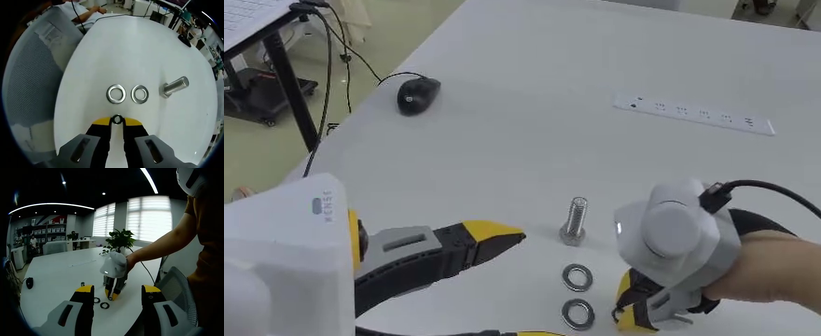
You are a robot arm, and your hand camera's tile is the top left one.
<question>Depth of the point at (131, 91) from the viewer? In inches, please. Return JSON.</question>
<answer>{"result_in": 5.3}</answer>
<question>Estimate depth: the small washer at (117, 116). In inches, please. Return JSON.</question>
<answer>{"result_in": 4.8}</answer>
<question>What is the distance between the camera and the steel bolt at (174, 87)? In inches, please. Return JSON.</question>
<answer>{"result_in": 3.8}</answer>
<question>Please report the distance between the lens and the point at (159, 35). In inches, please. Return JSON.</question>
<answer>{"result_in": 7.8}</answer>
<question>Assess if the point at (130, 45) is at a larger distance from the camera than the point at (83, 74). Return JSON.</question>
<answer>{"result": true}</answer>
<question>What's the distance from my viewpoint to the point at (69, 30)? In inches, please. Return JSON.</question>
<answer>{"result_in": 5.8}</answer>
